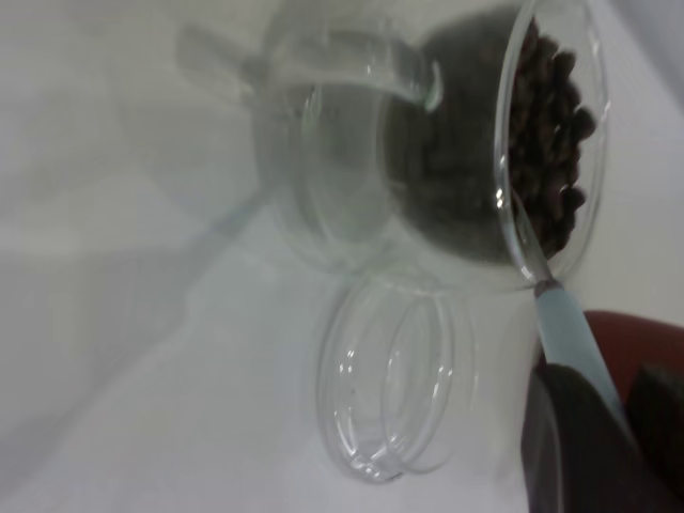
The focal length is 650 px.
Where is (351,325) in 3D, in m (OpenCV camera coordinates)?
(0.001, 0.024, 0.254)

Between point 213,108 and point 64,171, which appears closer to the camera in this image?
point 64,171

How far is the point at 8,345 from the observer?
152 millimetres

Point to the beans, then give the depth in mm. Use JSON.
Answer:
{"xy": [545, 140], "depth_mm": 197}

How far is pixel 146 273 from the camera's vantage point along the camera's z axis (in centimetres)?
17.9

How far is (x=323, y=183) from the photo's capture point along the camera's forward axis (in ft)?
0.77

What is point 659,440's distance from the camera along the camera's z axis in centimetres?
9.7

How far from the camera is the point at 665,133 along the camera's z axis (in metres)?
0.61

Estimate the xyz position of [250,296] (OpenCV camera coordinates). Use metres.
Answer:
(-0.032, 0.010, 0.210)

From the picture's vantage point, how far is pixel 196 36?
0.18 meters

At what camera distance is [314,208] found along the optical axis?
231mm

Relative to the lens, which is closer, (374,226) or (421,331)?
(374,226)

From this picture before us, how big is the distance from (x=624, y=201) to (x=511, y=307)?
0.707 feet

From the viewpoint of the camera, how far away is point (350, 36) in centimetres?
23.8

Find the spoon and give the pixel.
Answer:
[571, 333]

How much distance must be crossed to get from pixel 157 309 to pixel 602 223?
38.9 cm

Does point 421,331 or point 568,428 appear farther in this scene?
point 421,331
